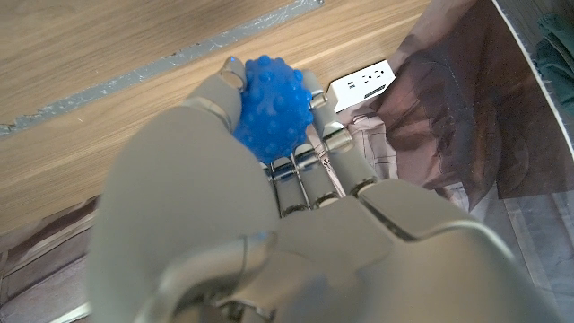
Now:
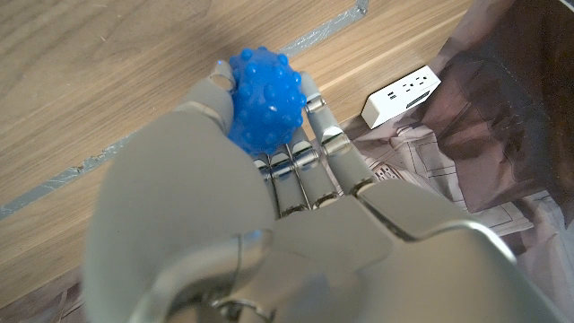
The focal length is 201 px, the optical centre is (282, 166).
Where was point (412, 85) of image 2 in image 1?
[370, 77]
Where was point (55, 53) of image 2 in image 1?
out of view
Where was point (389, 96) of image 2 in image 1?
[349, 85]
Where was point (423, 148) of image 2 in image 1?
[374, 137]
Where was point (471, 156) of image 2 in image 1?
[411, 148]
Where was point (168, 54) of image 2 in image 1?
[108, 17]
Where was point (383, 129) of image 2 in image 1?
[342, 116]
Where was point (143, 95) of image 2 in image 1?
[83, 57]
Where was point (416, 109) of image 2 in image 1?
[374, 99]
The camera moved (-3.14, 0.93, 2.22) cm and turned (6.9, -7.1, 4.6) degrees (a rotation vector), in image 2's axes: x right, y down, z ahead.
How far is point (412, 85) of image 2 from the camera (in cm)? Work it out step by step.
Same point in image 1: (370, 77)
Lens distortion: small, but non-square pixels can throw off triangulation
Depth ≈ 41.6 cm
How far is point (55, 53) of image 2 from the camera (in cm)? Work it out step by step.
Same point in image 1: out of view, so can't triangulate
Depth ≈ 14.8 cm
